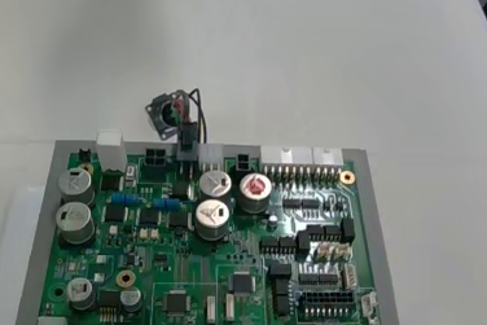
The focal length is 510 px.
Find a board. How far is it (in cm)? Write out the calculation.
Pixel: (288, 310)
Endpoints: (46, 272), (371, 278)
Apparent size = √((371 − 46)² + (278 − 272)²) = 325 px
Actual size ≈ 17.1 cm
Distance = focal length × actual size / apparent size = 510 × 17.1 / 325 = 26.8 cm
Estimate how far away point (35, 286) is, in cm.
25.7
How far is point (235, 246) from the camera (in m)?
0.28
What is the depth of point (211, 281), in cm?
26.7
